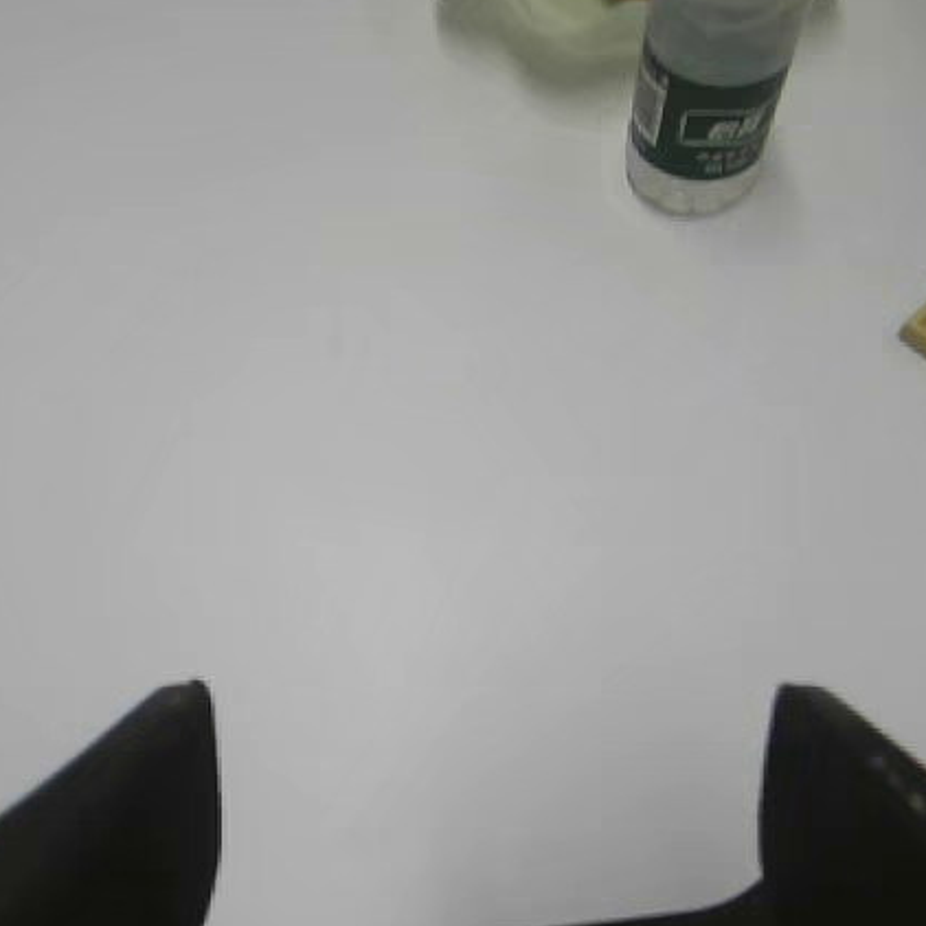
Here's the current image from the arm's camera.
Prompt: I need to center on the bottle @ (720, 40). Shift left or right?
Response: Right

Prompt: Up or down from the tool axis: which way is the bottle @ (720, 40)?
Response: Up

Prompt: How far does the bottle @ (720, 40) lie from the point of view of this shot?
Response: ~394mm

